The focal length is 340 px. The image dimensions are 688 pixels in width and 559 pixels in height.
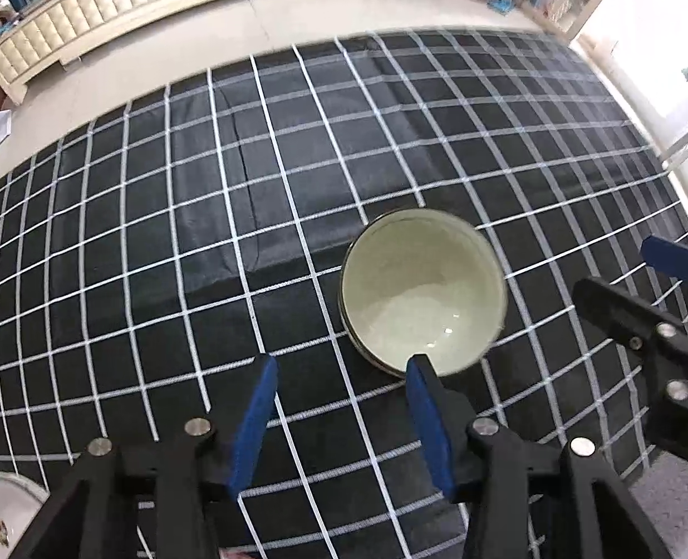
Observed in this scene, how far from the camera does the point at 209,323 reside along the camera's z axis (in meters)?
0.24

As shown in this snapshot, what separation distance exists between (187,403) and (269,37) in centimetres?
118.2

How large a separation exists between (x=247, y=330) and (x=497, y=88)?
1.230 feet

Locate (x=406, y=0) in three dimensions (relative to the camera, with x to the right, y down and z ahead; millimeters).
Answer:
(269, -1176, 1071)

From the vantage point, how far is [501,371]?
0.24m

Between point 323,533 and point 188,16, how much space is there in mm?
1620

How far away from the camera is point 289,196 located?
27.2 centimetres

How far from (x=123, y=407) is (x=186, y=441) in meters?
0.21

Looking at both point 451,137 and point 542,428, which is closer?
point 542,428

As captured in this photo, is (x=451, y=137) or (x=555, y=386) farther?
(x=451, y=137)

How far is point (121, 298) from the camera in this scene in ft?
0.78

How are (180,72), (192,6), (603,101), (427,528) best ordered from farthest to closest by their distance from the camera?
(192,6) → (180,72) → (603,101) → (427,528)

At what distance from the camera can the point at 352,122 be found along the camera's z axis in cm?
29.8

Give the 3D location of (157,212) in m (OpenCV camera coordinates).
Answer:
(-0.163, -0.058, 0.262)

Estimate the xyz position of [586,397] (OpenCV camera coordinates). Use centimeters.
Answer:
(21.5, 10.6, 23.4)

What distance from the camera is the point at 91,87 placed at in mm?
865

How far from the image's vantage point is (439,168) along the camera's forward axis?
28.8 cm

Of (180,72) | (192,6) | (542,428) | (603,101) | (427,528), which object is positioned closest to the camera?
(427,528)

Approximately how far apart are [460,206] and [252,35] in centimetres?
111.9

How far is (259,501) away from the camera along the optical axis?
203 mm

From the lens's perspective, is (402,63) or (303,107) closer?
(303,107)

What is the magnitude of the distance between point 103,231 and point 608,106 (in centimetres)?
66.7

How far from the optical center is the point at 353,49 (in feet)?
1.09
